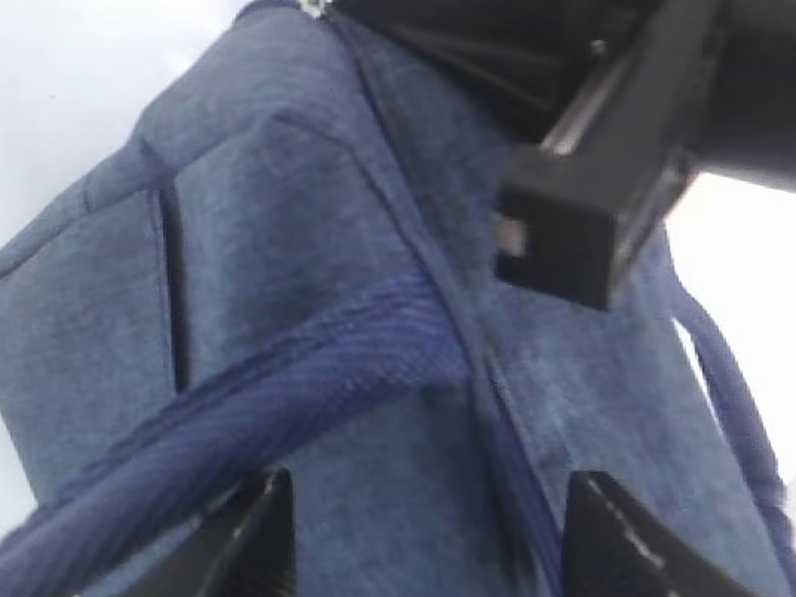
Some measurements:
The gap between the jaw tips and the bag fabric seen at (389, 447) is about 1.5 cm.
